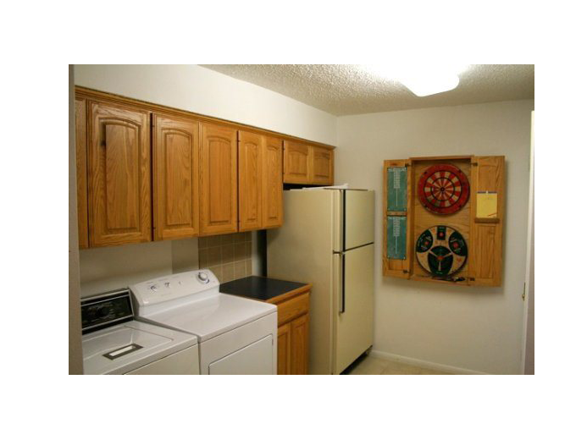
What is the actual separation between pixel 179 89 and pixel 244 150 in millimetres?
621

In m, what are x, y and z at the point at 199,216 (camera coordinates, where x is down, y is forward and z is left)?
(-0.02, 2.30, 0.56)

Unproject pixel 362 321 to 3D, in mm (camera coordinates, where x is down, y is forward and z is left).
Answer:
(912, 3416, -614)

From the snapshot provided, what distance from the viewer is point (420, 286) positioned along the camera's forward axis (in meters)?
3.46

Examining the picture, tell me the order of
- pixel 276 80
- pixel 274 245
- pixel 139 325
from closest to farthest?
pixel 139 325, pixel 276 80, pixel 274 245

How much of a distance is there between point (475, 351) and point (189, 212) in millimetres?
2645

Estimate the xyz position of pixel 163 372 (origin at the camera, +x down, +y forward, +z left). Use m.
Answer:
(0.68, 1.72, 0.58)

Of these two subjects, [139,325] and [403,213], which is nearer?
[139,325]

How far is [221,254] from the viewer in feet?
9.56

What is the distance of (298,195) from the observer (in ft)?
9.93

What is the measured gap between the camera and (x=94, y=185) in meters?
1.78

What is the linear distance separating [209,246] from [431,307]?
6.67 ft

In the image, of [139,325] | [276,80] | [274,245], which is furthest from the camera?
[274,245]

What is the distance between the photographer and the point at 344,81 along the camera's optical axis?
2581 millimetres

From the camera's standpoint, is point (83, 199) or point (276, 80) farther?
point (276, 80)

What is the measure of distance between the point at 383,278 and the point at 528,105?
187 cm

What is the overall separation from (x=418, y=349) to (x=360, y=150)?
192 cm

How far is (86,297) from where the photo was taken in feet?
6.66

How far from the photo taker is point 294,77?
2500 mm

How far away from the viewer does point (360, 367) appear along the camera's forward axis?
344cm

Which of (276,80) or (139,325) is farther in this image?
(276,80)

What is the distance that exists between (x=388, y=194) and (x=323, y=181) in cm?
61

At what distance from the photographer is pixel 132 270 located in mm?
2324
